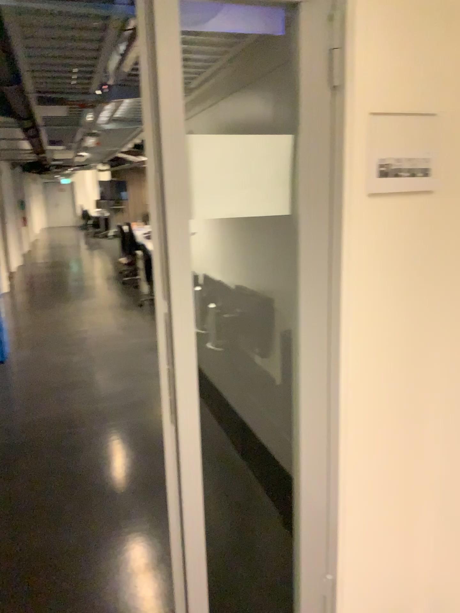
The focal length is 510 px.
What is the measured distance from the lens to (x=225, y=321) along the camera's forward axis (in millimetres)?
2986

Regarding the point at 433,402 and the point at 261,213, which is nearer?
the point at 261,213

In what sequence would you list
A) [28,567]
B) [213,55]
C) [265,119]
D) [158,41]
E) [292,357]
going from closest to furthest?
1. [158,41]
2. [292,357]
3. [28,567]
4. [213,55]
5. [265,119]

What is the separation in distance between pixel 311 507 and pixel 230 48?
2022 millimetres

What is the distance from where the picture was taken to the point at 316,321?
1512 mm

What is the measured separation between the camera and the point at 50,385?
159 inches

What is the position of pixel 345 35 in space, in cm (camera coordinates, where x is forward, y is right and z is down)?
(130, 29, -67)

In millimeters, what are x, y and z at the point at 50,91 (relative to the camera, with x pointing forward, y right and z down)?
(2914, -1015, -1187)

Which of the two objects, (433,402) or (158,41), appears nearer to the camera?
(158,41)

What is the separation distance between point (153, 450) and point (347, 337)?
1.90 meters

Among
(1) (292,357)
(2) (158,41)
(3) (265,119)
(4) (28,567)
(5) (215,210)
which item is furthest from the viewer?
(3) (265,119)

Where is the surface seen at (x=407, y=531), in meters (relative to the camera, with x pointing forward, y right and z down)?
(1.72, 0.60, 0.78)

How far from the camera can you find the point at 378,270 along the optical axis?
1499 mm

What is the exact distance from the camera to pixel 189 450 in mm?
1418

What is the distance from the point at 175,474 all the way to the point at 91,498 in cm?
135

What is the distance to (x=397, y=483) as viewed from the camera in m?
1.70

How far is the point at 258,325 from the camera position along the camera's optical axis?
9.13ft

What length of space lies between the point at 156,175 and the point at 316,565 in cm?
129

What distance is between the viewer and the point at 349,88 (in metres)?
1.35

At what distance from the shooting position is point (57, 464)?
2922mm

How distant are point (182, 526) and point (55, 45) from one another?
6.23 feet

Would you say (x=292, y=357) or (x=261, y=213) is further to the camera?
(x=292, y=357)

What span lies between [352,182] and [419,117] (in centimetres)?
25
